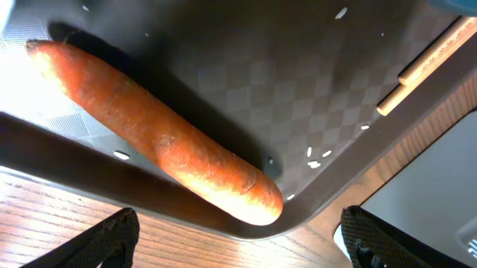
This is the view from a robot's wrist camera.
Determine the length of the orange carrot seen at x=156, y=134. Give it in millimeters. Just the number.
132
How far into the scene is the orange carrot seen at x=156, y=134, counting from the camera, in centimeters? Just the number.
9.4
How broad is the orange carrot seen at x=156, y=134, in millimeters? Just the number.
21
